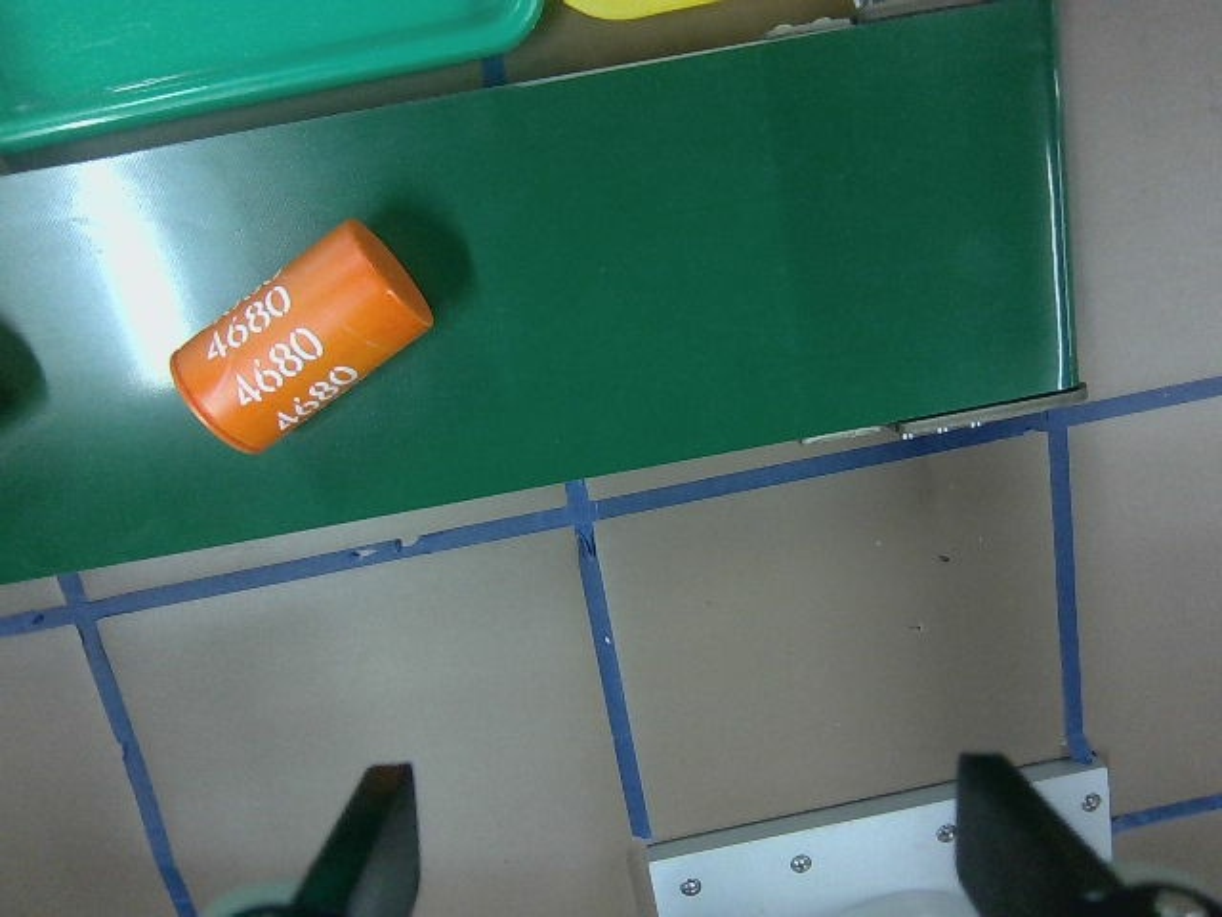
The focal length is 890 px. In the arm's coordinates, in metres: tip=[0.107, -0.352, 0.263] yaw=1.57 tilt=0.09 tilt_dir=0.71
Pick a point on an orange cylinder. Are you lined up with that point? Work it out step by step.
Orange cylinder: at (340, 310)
Spot straight below the gripper: (609, 482)
Error right in the image ≈ -0.096 m
Error up in the image ≈ 0.084 m
Image right, in the arm's axes = (cos(yaw), sin(yaw)) = (cos(1.57), sin(1.57)) = (0.001, 1.000)
Image up, in the arm's axes = (-sin(yaw), cos(yaw)) = (-1.000, 0.001)
Move = error right · image right + error up · image up = -0.096 · (0.001, 1.000) + 0.084 · (-1.000, 0.001) = (-0.084, -0.096) m
Goal = tip + move = (0.107, -0.352) + (-0.084, -0.096) = (0.023, -0.448) m
Distance to move = √((-0.084)² + (-0.096)²) = 0.128 m
Lined up (within 0.02 m)? 0.128 ≥ 0.02, so no
